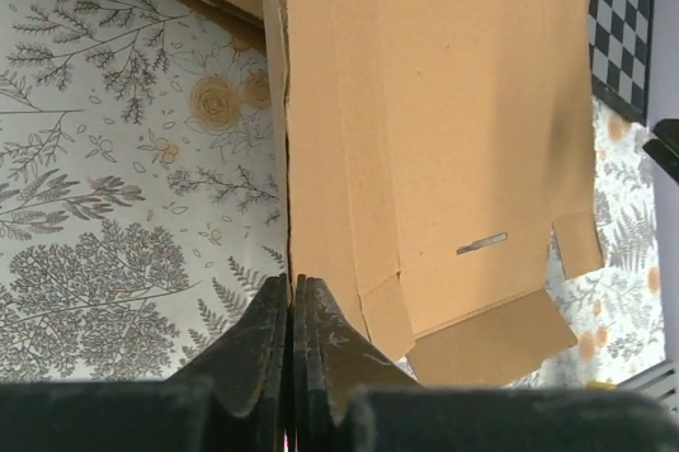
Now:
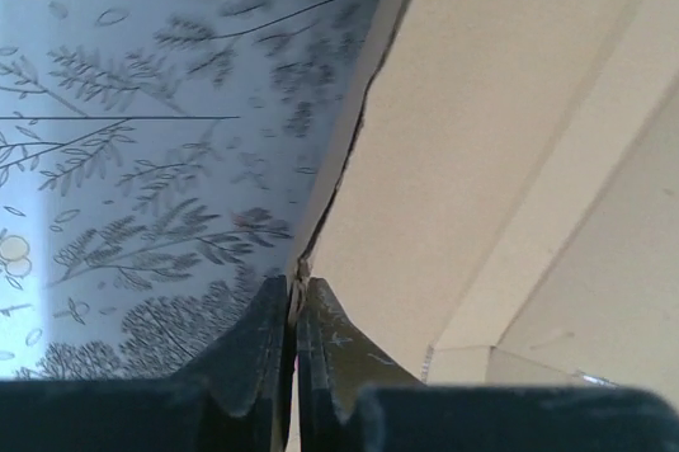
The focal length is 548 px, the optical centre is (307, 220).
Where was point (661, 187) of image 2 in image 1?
[435, 121]
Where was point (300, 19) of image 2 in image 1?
[118, 42]
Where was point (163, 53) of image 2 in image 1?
[15, 69]
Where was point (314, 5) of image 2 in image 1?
[128, 32]
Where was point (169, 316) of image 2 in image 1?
[49, 261]
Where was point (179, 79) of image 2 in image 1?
[30, 86]
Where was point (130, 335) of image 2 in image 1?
[17, 276]
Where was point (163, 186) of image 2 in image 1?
[28, 160]
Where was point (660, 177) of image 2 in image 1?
[431, 113]
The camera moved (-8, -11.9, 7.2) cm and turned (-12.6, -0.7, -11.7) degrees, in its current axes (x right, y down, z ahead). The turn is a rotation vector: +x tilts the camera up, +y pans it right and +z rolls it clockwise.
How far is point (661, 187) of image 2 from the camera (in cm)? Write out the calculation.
Match in image 1: (435, 121)
Lens distortion: small
Without the rotation = (435, 121) rotated by (12.6, 0.7, 11.7) degrees = (482, 21)
Disparity in x = 482 - 661 = -179 px
Pixels from centre = 482 - 307 = 175 px
Depth = (focal length · move right - pixels from centre · move ahead) / disparity = (548 · (-8) - 175 · 7.2) / (-179) = (-4384 - 1260) / (-179) = -5644 / (-179) = 31.5 cm
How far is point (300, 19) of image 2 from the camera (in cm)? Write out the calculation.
Match in image 1: (118, 42)
Lens distortion: small
Without the rotation = (118, 42) rotated by (12.6, 0.7, 11.7) degrees = (162, -142)
Disparity in y = -142 - 19 = -161 px
Pixels from centre = -142 - 220 = -362 px
Depth = (focal length · move down - pixels from centre · move ahead) / disparity = (548 · (-11.9) - (-362) · 7.2) / (-161) = (-6521.2 - (-2606.4)) / (-161) = -3914.8 / (-161) = 24.3 cm
